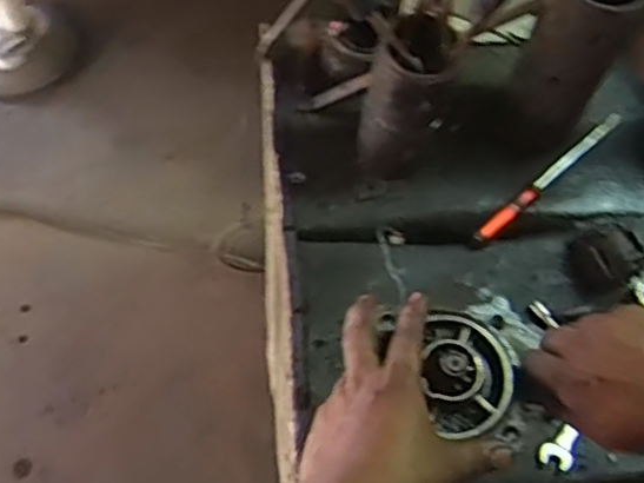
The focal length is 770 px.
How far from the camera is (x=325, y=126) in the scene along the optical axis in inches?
33.95

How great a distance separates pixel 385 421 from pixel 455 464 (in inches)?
2.47

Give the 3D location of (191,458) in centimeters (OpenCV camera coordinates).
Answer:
(-25.9, 43.1, 153.9)

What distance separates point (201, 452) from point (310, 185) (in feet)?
2.913

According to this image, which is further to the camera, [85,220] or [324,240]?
[85,220]

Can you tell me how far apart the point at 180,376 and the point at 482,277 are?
0.939 meters

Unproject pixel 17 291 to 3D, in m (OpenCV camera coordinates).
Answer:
(-0.654, 0.107, 1.684)

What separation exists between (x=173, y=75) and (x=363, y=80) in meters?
1.075

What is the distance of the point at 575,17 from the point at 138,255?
1.186 meters

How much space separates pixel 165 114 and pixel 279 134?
1.027 m

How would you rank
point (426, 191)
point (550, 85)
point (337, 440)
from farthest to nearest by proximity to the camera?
1. point (426, 191)
2. point (550, 85)
3. point (337, 440)

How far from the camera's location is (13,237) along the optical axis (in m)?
1.712

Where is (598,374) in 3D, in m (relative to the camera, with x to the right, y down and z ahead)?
(0.183, 0.088, 0.500)

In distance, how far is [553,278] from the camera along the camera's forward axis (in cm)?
81.0

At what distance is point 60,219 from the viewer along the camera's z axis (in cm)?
183.1

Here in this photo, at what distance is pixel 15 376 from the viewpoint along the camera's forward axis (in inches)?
63.53

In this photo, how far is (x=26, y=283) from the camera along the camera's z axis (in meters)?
1.686

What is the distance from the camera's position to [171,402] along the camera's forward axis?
1587 mm

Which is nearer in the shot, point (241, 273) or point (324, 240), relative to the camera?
point (324, 240)

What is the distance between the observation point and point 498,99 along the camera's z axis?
895mm

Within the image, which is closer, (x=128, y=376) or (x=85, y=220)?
(x=128, y=376)

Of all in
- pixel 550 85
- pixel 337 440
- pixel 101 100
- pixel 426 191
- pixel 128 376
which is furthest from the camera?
pixel 101 100

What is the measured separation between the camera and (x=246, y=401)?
156.4 centimetres
